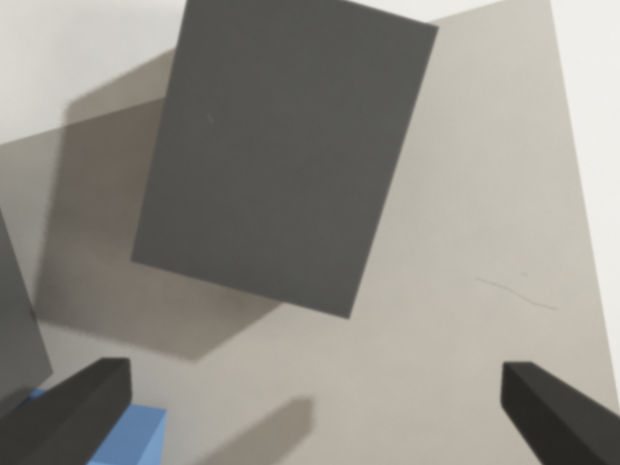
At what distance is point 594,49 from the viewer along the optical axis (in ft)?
0.521

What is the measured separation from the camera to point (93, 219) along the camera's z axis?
0.169 m

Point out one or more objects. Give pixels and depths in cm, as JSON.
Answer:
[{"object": "block", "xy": [280, 144], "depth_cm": 11.3}]

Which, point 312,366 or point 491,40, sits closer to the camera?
point 491,40

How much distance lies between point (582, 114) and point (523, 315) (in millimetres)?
69

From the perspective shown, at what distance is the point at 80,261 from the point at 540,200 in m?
0.156

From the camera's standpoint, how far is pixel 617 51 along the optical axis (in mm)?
159

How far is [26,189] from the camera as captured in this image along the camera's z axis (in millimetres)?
167

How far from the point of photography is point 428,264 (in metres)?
0.171

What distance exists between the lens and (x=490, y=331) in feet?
0.574

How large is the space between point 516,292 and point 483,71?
0.074 m

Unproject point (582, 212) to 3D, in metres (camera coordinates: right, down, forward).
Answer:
(0.090, -0.006, 0.167)

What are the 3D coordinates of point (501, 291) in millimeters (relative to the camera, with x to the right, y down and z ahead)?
(65, 20, 172)

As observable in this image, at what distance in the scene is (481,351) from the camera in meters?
0.176

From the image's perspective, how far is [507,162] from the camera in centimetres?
16.4

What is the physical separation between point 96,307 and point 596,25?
0.614ft
